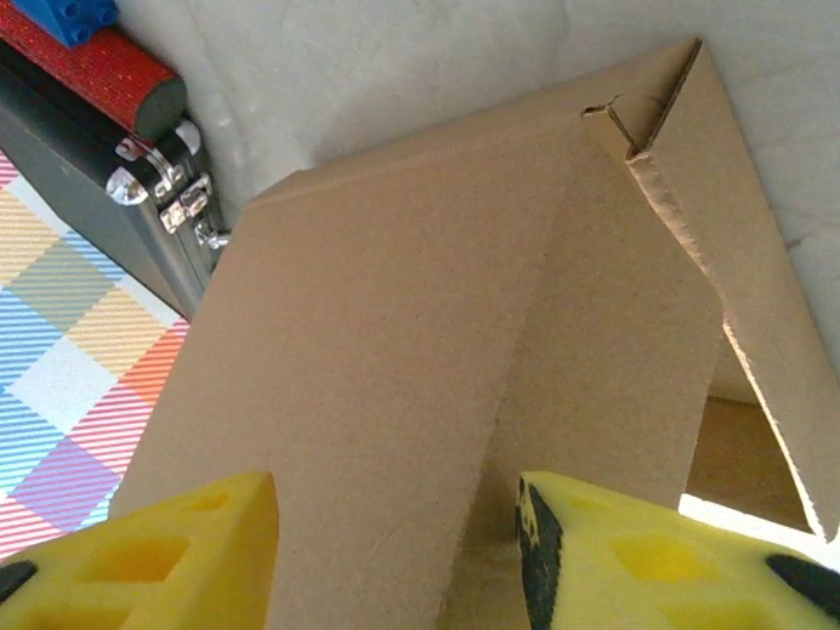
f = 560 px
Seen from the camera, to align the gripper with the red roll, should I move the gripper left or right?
left
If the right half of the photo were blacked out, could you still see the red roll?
yes
